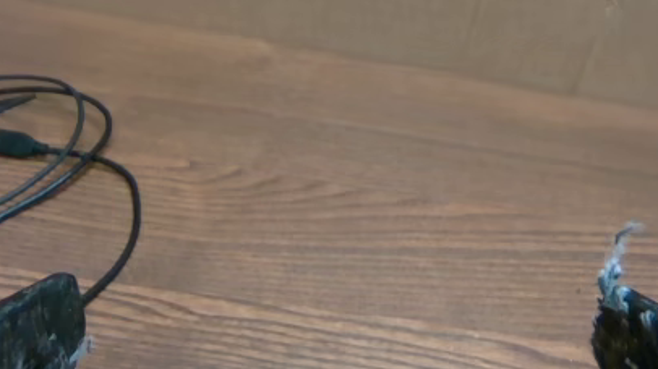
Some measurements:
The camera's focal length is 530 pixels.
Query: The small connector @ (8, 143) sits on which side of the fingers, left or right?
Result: In the photo, the small connector @ (8, 143) is found to the left of the gripper.
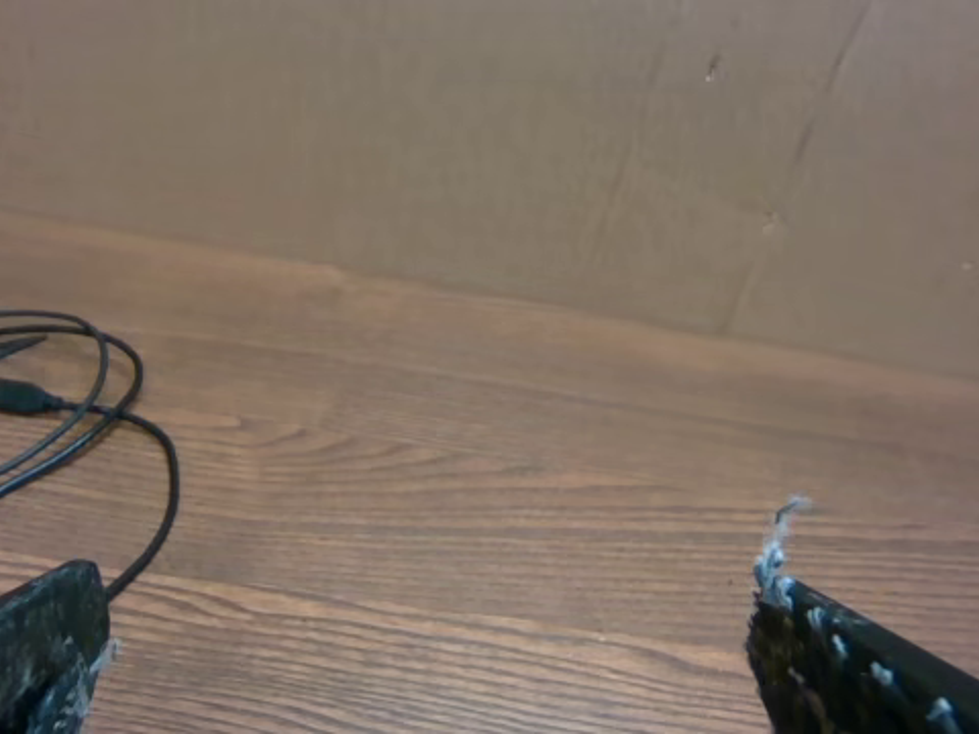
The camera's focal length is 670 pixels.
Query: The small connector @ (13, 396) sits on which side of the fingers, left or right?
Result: In the photo, the small connector @ (13, 396) is found to the left of the gripper.
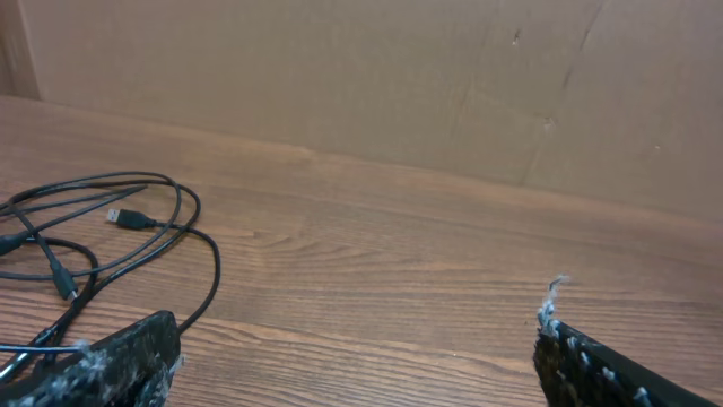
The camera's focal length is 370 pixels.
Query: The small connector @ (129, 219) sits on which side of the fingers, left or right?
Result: In the photo, the small connector @ (129, 219) is found to the left of the gripper.
